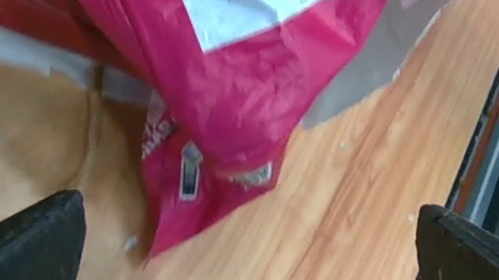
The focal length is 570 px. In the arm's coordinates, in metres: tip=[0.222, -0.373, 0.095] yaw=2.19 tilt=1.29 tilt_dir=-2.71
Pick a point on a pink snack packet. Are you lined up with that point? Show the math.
Pink snack packet: at (242, 5)
Spot straight below the gripper: (125, 253)
Offset right in the picture ≈ -0.013 m (measured in the arm's xy plane; from this camera angle, the point appears right of the landing spot)
Offset up in the picture ≈ 0.051 m
Picture right, in the arm's axes = (cos(yaw), sin(yaw)) = (cos(2.19), sin(2.19)) = (-0.580, 0.814)
Picture up, in the arm's axes = (-sin(yaw), cos(yaw)) = (-0.814, -0.580)
Move = offset right * picture right + offset up * picture up = -0.013 * (-0.580, 0.814) + 0.051 * (-0.814, -0.580) = (-0.034, -0.040) m
Target = tip + move = (0.222, -0.373) + (-0.034, -0.040) = (0.188, -0.413) m
Length of the move = sqrt((-0.034)^2 + (-0.040)^2) = 0.052 m
Lined up (within 0.02 m)? 0.052 >= 0.02, so no
